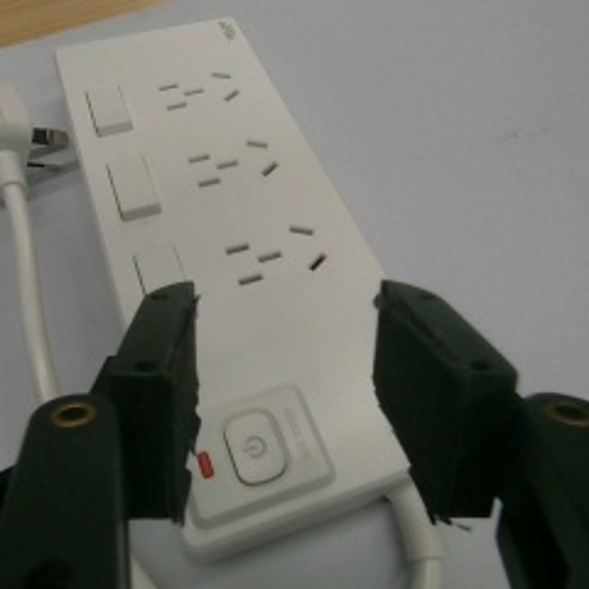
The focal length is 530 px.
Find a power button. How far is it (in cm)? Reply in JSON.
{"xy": [251, 433], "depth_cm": 14.3}
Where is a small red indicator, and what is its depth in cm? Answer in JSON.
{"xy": [202, 455], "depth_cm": 14.0}
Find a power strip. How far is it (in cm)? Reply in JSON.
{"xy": [222, 212], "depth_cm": 18.7}
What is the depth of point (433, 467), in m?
0.08
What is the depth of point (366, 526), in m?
0.16
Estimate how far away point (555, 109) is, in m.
0.26
